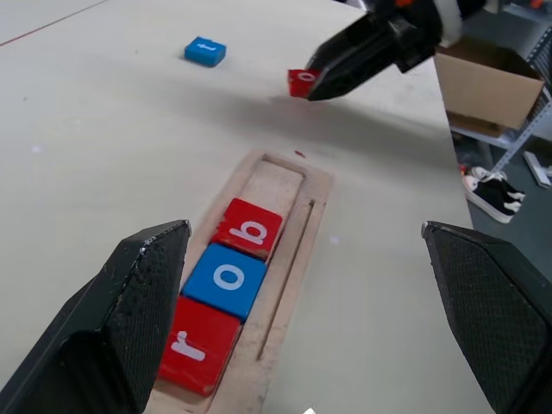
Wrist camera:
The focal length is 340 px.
(1) What is the Euclidean distance between the surface at (205, 291) and the surface at (230, 325)? I need it in cm. Roughly is fine. Spell it out.
Solution: Two centimetres.
(2) What is the Euclidean distance between the surface at (417, 87) and the surface at (408, 115)? I need it in cm. Roughly is fine. Spell it out.
Solution: Eight centimetres.
(3) What is the Euclidean distance between the surface at (225, 145) and the surface at (177, 82)? I need it in cm. Roughly is fine. Spell it out.
Solution: Nine centimetres.
